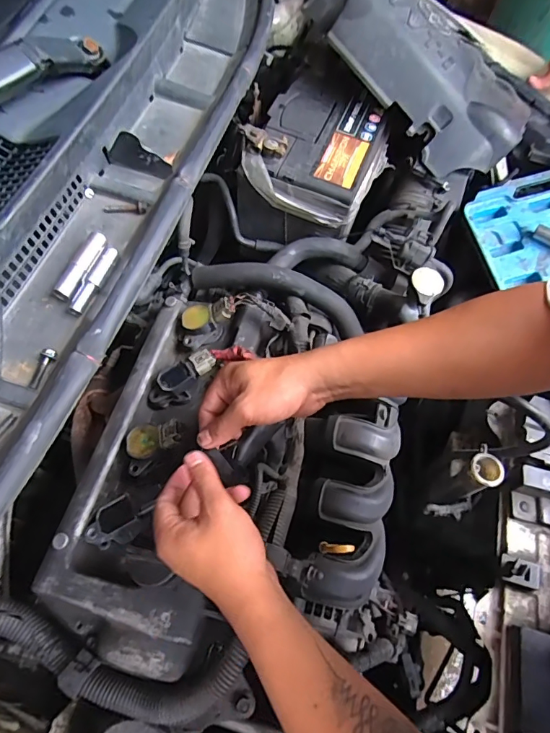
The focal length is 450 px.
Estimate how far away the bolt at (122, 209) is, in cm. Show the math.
Endpoints: (103, 208), (147, 208)
True size ≈ 4.1 cm
Size in the image = 147 − 103 = 44 px
Distance from the camera = focal length × true size / size in the image = 450 × 4.1 / 44 = 41.9 cm
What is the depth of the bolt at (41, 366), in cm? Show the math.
Endpoints: (52, 349), (29, 386)
True size ≈ 3.4 cm
Size in the image = √((52 − 29)² + (386 − 349)²) = 44 px
Distance from the camera = focal length × true size / size in the image = 450 × 3.4 / 44 = 34.8 cm
